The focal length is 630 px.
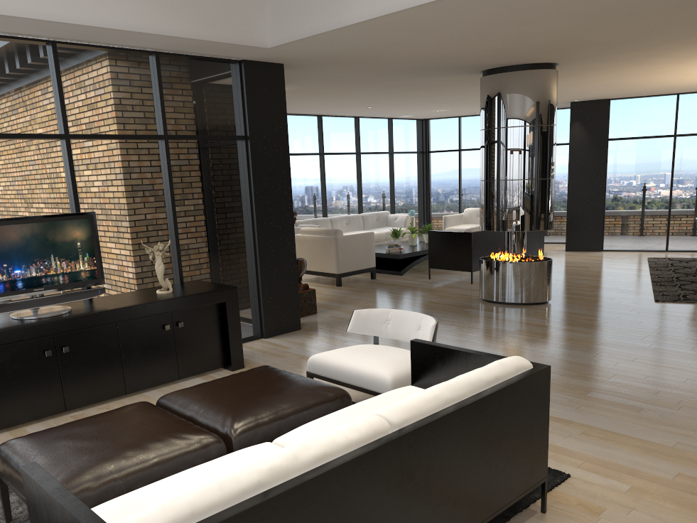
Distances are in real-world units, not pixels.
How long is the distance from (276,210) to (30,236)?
8.30 ft

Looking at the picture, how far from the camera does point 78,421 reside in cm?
314

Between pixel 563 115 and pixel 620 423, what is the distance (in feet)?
33.7

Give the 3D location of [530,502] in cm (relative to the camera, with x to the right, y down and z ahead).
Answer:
(91, 120, 302)

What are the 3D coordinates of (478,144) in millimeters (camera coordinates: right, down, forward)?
(2809, -2504, 13842)

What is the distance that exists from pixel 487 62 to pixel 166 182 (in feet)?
12.0

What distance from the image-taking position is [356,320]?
456 cm

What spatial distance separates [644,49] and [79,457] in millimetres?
6456

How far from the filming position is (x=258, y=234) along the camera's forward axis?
21.0 ft

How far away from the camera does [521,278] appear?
7.50 meters

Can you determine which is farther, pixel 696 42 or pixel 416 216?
pixel 416 216

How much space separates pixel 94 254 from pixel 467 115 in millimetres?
10473

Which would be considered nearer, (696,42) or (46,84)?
(46,84)

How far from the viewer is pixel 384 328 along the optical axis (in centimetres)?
453

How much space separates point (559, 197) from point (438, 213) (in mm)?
2631

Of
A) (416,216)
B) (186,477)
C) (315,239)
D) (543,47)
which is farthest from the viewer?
(416,216)

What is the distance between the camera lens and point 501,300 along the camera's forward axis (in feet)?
25.1

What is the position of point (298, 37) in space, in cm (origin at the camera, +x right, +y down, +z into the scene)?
(-42, -184, 538)

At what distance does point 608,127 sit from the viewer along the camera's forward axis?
38.1 feet

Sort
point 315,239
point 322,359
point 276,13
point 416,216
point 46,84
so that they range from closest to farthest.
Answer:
point 322,359 → point 46,84 → point 276,13 → point 315,239 → point 416,216

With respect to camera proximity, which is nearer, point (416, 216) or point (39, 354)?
point (39, 354)

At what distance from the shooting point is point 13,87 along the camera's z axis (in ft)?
16.0

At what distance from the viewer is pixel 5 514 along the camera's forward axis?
9.94 ft
